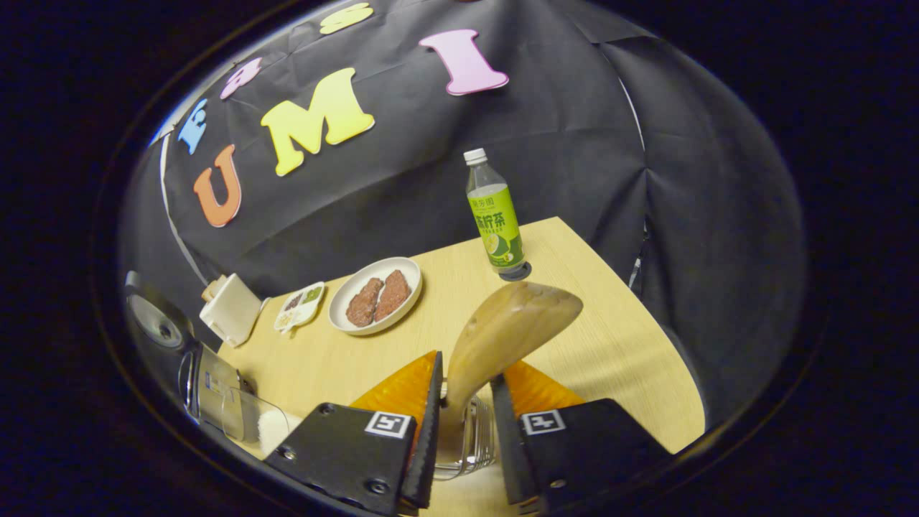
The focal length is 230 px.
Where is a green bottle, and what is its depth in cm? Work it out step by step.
Pixel: (494, 215)
Opposite edges: (475, 221), (514, 208)
Apparent size = √((514 − 475)² + (221 − 208)²) = 41 px
True size ≈ 5.7 cm
Depth = focal length × true size / apparent size = 230 × 5.7 / 41 = 32.0 cm
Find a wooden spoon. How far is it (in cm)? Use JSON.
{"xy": [502, 337], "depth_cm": 7.4}
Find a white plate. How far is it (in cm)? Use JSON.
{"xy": [375, 295], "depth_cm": 41.0}
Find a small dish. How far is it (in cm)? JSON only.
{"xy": [300, 305], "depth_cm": 45.9}
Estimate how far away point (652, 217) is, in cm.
55.0
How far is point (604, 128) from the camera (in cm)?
43.8
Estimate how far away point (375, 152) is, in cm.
50.1
